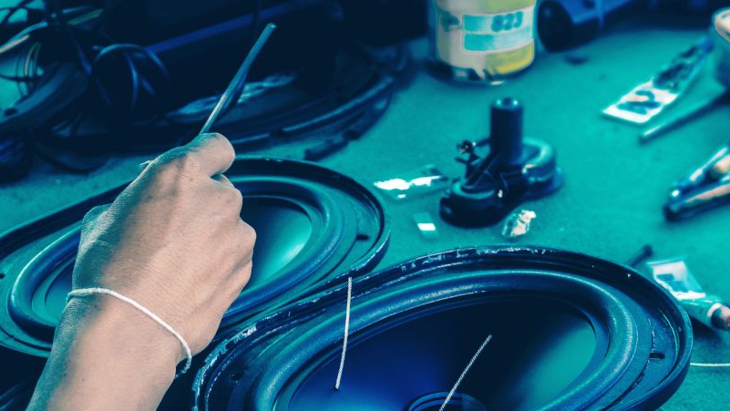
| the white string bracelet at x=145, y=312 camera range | 20 in |
